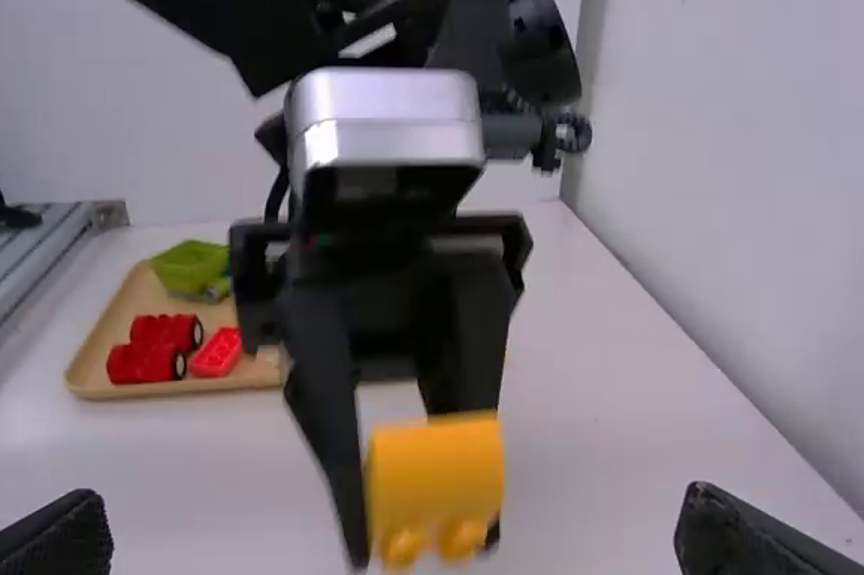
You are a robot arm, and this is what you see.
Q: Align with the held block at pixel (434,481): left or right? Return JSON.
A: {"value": "right"}
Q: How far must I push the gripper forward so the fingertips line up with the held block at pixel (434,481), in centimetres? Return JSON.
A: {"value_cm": 3.8}
